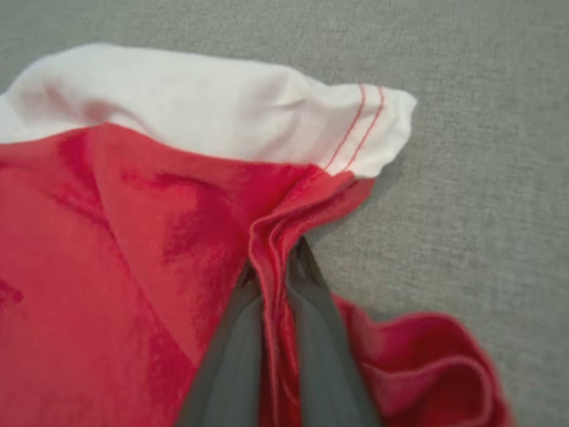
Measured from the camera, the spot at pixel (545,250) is 8.8 cm away.
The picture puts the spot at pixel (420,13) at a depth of 12.9 cm.
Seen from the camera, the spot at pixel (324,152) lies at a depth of 10.2 cm.
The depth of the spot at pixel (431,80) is 11.5 cm.
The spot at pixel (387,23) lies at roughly 12.9 cm from the camera.
